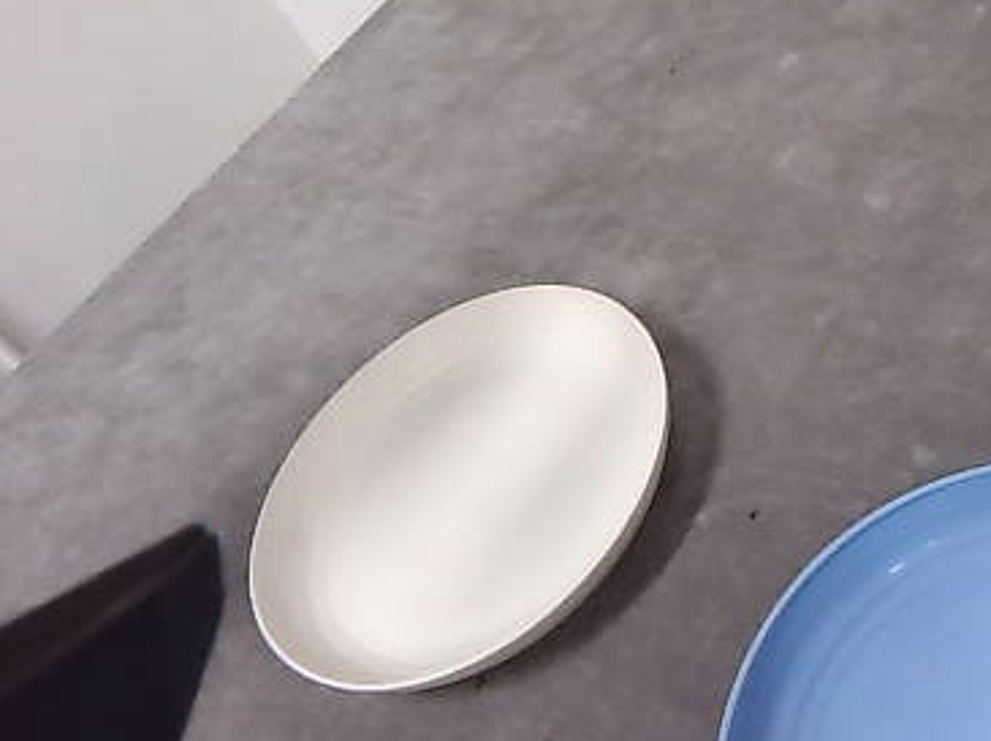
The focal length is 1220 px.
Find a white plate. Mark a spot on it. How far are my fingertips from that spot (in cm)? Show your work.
Where the fingertips would meet: at (678, 561), depth ≈ 12.3 cm
White plate: at (462, 484), depth ≈ 54.1 cm
Ahead = object depth − fingertip depth = 54.1 − 12.3 = 41.8 cm
Right of the fingertips ≈ -9.2 cm
Down from the fingertips ≈ 6.6 cm
Distance = √(ahead² + right² + down²) = √(41.8² + (-9.2)² + 6.6²) = 43.3 cm
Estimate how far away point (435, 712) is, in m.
0.47
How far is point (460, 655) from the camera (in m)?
0.47
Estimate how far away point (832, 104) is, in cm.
62.2
